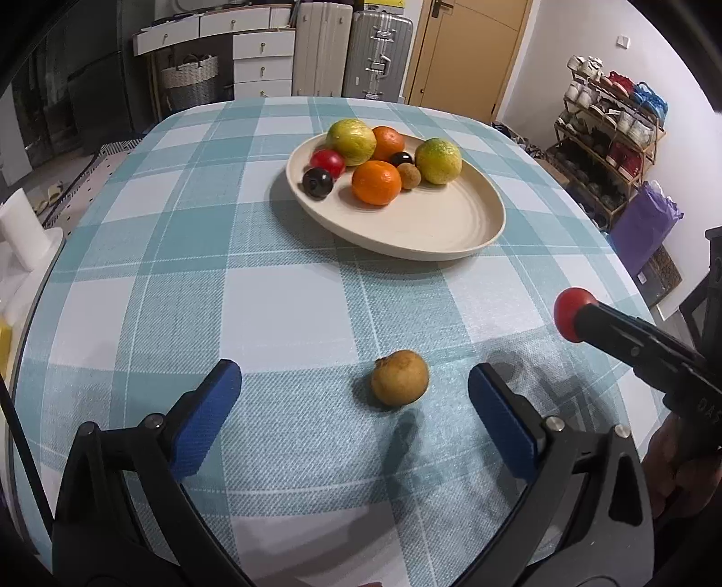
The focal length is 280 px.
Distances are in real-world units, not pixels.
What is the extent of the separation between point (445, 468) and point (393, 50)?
5.811 ft

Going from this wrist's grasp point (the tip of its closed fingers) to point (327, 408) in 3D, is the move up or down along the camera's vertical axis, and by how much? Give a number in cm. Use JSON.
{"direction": "down", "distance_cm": 2.9}

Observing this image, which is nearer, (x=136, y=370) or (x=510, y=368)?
(x=136, y=370)

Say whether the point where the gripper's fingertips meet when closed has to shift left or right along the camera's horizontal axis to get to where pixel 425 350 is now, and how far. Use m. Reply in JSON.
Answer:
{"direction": "right", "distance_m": 0.042}

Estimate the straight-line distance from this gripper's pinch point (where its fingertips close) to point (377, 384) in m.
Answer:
0.02

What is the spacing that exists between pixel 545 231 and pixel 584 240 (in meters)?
0.09

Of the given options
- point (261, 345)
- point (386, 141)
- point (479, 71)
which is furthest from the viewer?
point (479, 71)

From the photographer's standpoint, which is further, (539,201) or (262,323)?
(539,201)

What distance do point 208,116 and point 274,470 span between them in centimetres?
47.7

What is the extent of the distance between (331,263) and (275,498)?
0.15 meters

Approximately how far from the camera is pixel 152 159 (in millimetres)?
256

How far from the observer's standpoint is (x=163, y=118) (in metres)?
1.28

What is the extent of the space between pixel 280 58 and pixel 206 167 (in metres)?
1.46

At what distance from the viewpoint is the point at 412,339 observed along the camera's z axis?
161mm

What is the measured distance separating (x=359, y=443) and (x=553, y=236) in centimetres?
30.3

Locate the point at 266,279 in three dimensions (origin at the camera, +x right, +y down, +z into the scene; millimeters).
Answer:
(-56, -2, 173)

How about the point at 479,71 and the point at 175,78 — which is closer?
the point at 175,78

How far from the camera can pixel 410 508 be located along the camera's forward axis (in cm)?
10.0

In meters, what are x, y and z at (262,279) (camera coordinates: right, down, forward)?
(-0.059, -0.002, 0.172)

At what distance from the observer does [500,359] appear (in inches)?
6.25

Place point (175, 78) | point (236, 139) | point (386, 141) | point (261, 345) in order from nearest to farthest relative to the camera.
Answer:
point (261, 345) < point (386, 141) < point (236, 139) < point (175, 78)

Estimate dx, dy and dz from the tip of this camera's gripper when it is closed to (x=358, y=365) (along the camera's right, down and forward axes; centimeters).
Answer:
(0.3, 1.0, 1.6)

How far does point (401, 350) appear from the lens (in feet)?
0.43

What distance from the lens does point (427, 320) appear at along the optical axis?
0.17 metres

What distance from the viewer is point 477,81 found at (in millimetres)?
1749

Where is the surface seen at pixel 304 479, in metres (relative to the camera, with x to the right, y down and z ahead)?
(-0.023, 0.093, 0.105)

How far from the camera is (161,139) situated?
0.956 ft
